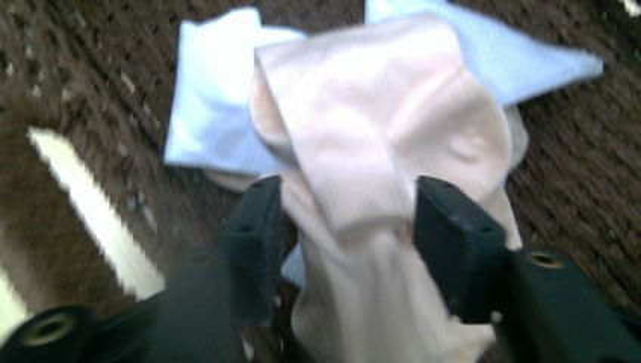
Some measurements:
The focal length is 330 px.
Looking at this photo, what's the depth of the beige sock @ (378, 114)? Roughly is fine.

Close to 13 centimetres.

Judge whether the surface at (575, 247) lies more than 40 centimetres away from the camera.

no

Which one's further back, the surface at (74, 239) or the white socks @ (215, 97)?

The white socks @ (215, 97) is farther.

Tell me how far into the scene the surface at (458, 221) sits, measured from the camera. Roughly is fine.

Around 7 centimetres.

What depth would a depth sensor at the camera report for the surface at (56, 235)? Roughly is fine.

The camera is 9 centimetres from the surface at (56, 235).

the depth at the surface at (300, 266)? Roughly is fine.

Somewhere near 17 centimetres.

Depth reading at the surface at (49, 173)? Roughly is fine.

Roughly 10 centimetres.

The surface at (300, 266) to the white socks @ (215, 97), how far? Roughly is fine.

~10 centimetres

